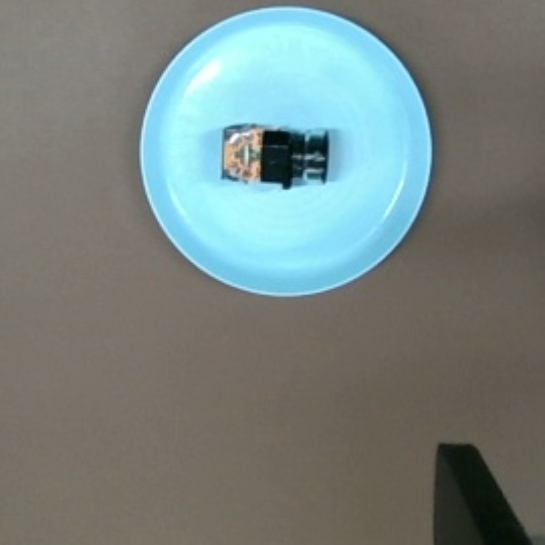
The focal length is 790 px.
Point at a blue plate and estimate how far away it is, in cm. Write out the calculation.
Pixel: (299, 69)
Edge pixels: (183, 254), (389, 48)
Size in the image = √((389 − 183)² + (254 − 48)²) = 291 px
Actual size ≈ 18.7 cm
Distance = focal length × actual size ÷ size in the image = 790 × 18.7 ÷ 291 = 50.8 cm
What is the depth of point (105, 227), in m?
0.535
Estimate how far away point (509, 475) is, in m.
0.545
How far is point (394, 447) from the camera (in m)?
0.547
